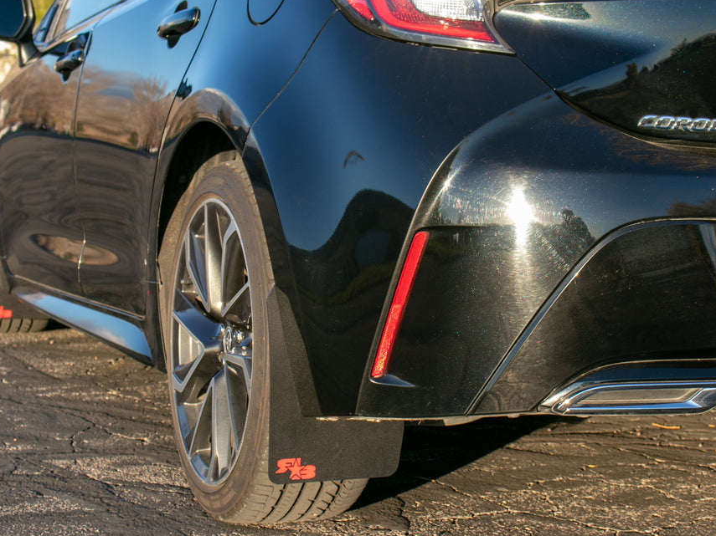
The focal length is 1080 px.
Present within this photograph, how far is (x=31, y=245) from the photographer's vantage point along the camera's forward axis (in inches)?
162

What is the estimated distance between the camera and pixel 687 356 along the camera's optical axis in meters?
2.03

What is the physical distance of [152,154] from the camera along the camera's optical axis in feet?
9.44

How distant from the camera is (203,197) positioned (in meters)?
2.65

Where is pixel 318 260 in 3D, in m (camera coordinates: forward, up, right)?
(2.10, 0.01, -0.08)

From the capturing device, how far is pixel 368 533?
2.49 m

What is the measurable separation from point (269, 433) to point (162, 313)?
2.69 ft

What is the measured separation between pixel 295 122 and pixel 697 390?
36.9 inches

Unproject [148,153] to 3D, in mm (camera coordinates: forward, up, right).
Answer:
(2911, 309, -563)

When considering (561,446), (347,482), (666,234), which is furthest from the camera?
(561,446)

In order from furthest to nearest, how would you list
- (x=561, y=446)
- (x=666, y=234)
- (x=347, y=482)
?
(x=561, y=446), (x=347, y=482), (x=666, y=234)

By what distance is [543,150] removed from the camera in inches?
77.4

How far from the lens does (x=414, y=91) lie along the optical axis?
2011 millimetres

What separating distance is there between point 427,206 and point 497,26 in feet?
1.20

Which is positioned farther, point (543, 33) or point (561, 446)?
point (561, 446)

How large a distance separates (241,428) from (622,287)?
0.97 meters

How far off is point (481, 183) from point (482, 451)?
1.40 m

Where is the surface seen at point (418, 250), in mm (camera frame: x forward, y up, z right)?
(1977, 32, 110)

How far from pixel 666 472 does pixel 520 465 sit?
397mm

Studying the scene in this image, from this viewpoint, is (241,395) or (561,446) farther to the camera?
(561,446)

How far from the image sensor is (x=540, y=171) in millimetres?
1958

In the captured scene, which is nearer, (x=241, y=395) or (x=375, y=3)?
(x=375, y=3)

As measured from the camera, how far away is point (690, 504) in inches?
106
